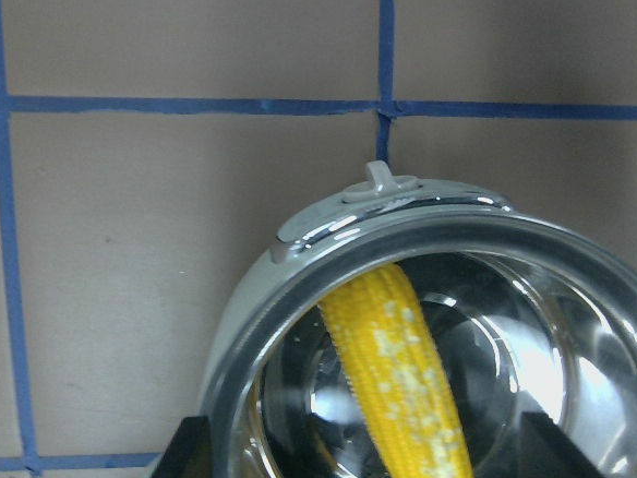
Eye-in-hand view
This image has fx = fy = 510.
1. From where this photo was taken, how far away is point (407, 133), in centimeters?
33.9cm
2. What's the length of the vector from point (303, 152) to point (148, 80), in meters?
0.108m
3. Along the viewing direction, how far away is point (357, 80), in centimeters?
33.3cm
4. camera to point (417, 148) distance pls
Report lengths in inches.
13.4in
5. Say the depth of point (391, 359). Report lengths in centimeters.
25.6cm
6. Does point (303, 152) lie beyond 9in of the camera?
yes
